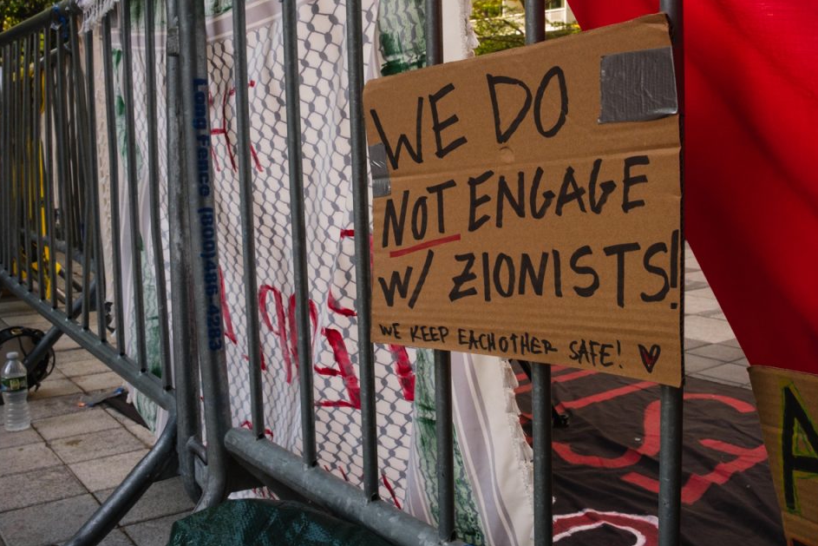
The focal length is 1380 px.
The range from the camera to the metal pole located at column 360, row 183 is 1.77m.
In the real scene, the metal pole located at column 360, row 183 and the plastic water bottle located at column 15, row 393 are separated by 2.17m, point to point.
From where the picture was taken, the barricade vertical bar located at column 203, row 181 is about 2.26m away.
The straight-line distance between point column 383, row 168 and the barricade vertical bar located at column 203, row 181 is 0.65m.
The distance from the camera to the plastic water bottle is 3.58m.
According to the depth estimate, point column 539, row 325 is 1.53m from the camera.
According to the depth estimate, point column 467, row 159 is 1.59m from the camera.
